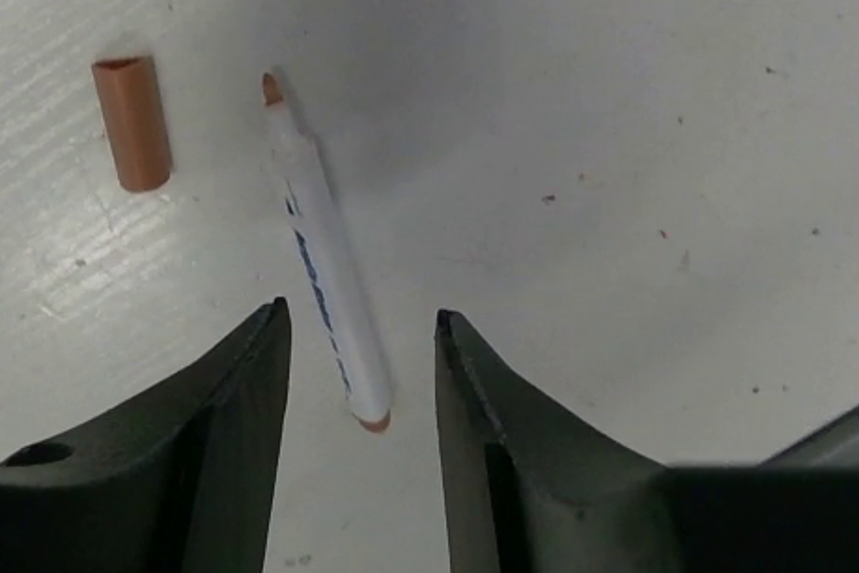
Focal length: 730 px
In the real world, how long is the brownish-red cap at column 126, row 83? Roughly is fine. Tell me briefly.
Estimated 0.03 m.
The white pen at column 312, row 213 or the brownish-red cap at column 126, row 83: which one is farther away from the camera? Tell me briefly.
The white pen sits farther back.
